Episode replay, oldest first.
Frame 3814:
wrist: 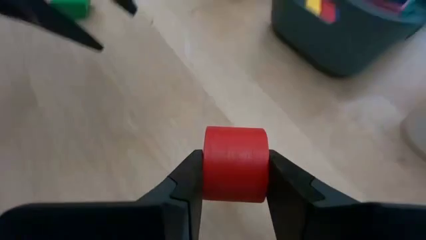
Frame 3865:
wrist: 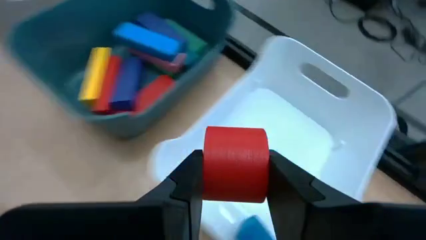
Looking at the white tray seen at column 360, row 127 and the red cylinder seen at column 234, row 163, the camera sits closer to the red cylinder.
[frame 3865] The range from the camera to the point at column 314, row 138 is 26 centimetres.
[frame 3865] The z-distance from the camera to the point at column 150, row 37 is 25 centimetres.
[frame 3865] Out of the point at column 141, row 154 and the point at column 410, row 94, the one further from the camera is the point at column 410, row 94.
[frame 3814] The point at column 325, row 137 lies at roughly 19 centimetres from the camera.
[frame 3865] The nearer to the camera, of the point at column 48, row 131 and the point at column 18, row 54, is the point at column 18, row 54.
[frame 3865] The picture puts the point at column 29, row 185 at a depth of 21 centimetres.
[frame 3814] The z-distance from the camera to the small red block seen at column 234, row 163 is 9 centimetres.
